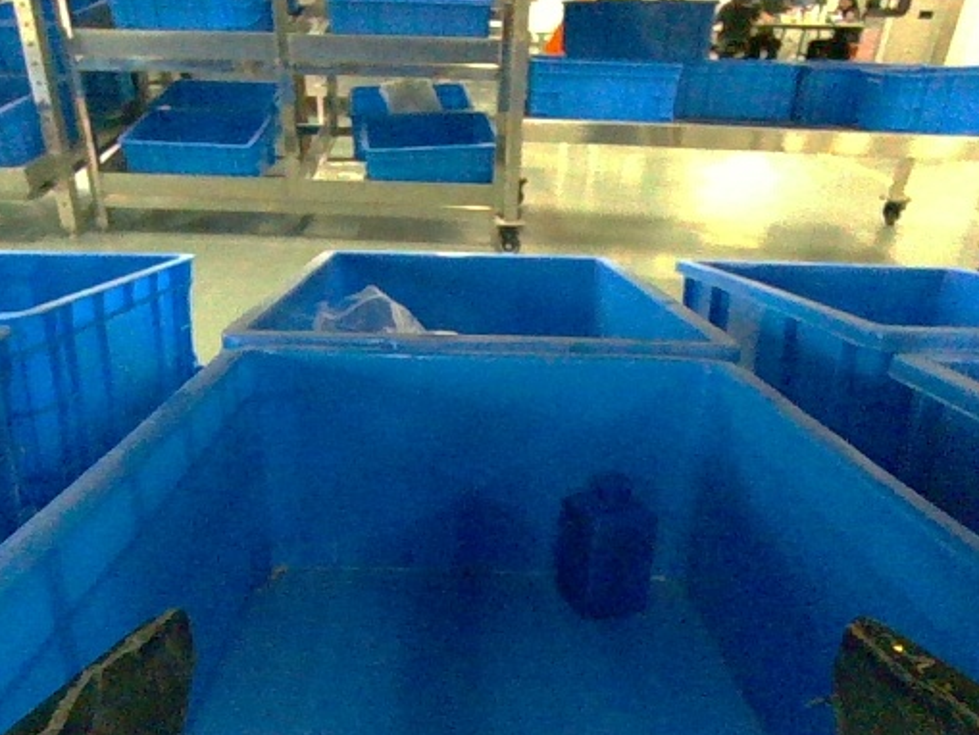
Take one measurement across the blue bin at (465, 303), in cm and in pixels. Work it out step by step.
True size: about 34.2 cm
Edges: (275, 299), (684, 308)
Size in the image = sqrt((684 - 275)^2 + (308 - 299)^2) = 409 px
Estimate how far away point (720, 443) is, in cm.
47.1
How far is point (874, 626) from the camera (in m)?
0.10
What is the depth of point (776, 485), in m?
0.40
